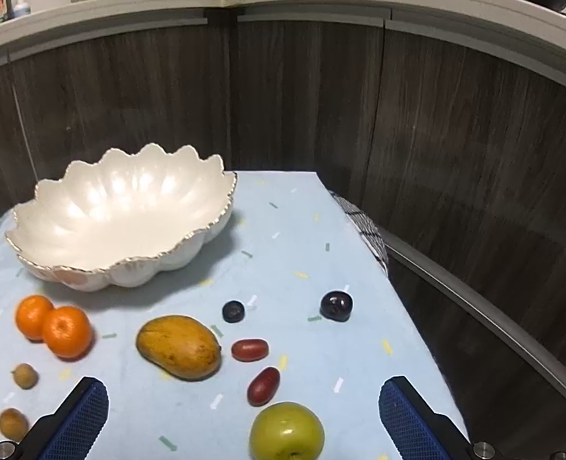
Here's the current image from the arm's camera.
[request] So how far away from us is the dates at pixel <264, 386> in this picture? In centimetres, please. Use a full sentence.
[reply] The z-distance from the camera to the dates at pixel <264, 386> is 22.4 centimetres.
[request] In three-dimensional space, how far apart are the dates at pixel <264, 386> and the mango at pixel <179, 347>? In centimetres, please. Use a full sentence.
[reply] The actual distance between the dates at pixel <264, 386> and the mango at pixel <179, 347> is close to 7.0 centimetres.
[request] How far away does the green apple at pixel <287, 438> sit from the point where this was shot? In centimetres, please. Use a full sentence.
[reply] In this image, the depth of the green apple at pixel <287, 438> is roughly 16.7 centimetres.
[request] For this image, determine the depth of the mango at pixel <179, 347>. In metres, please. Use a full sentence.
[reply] Looking through the camera, the mango at pixel <179, 347> is about 0.228 metres away.
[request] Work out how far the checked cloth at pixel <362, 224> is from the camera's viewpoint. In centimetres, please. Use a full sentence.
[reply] In this image, the depth of the checked cloth at pixel <362, 224> is roughly 44.6 centimetres.
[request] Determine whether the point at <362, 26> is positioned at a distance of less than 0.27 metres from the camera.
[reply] No.
